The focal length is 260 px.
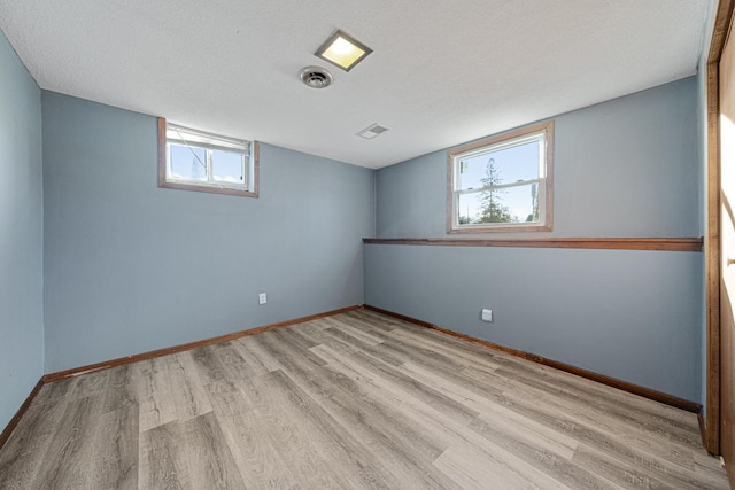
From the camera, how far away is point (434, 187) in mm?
3367

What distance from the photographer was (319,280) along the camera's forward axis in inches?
143

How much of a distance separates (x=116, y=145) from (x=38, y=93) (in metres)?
0.49

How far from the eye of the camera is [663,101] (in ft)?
6.13

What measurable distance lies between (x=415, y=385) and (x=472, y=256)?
4.80 feet

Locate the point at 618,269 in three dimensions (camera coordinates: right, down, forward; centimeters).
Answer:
(184, 18, 192)

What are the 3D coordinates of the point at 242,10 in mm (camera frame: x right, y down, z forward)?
(-618, -1162, 1300)

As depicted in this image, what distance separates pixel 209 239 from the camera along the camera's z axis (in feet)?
9.02

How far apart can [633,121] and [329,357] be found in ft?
10.2

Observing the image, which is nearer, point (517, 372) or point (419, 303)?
point (517, 372)

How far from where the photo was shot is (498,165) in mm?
2842

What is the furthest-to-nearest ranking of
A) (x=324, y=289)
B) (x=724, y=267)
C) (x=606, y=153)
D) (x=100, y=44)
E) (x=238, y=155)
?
1. (x=324, y=289)
2. (x=238, y=155)
3. (x=606, y=153)
4. (x=100, y=44)
5. (x=724, y=267)

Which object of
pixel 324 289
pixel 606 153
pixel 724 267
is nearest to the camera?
pixel 724 267

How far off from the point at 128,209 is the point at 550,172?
3.79 m

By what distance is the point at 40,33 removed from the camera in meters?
1.44

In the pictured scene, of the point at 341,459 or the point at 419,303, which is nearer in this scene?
the point at 341,459

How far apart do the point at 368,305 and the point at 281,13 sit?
3523 mm

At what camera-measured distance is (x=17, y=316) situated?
5.29 ft

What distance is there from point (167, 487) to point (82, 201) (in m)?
2.22

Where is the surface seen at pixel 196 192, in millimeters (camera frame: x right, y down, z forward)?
(-1732, -537, 2662)

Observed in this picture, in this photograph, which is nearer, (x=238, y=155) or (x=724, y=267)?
(x=724, y=267)

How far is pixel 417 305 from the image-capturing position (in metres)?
3.37

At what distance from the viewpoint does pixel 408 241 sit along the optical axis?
3475 millimetres
